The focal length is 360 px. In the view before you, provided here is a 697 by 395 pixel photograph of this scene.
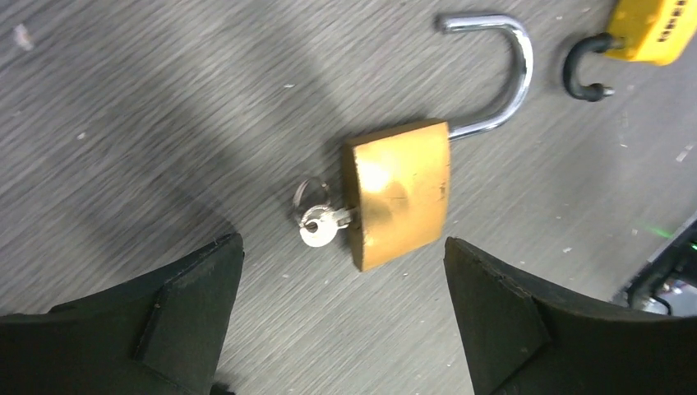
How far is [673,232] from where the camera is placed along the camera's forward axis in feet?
1.429

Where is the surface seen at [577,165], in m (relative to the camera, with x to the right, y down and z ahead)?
(0.167, -0.024, 0.257)

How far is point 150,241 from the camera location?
0.133 meters

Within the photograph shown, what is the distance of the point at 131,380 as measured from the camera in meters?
0.074

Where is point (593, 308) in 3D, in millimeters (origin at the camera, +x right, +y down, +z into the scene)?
(50, 22, 72)

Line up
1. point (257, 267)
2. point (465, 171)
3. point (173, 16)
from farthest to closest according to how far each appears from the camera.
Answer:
1. point (465, 171)
2. point (257, 267)
3. point (173, 16)

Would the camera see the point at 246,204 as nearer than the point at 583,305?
No

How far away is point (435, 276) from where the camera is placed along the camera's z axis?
0.759 feet

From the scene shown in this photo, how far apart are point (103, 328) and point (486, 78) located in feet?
0.600

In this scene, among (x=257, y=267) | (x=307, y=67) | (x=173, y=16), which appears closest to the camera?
(x=173, y=16)

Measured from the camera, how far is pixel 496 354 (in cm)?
9.8

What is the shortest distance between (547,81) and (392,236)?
0.429 ft

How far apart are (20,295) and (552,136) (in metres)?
0.276

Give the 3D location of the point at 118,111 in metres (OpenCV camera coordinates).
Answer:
(-0.072, -0.027, 0.111)

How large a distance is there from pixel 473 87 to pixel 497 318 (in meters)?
0.122

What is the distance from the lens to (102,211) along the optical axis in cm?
12.1

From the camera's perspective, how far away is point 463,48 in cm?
16.4

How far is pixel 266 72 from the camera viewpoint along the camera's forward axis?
5.00 inches

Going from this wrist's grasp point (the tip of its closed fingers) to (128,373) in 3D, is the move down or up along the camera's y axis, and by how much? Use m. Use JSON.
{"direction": "down", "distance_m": 0.018}

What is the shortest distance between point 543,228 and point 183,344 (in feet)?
0.868

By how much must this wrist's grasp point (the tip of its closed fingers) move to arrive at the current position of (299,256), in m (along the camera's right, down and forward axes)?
(-0.020, 0.009, 0.021)

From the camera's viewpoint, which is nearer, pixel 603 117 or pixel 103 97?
pixel 103 97

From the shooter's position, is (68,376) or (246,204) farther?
(246,204)

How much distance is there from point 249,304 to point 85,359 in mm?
110

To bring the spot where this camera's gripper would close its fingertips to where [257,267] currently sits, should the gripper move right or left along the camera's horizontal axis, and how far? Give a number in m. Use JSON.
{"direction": "left", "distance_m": 0.038}

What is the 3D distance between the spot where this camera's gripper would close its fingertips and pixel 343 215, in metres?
0.015

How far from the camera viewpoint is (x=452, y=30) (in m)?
0.153
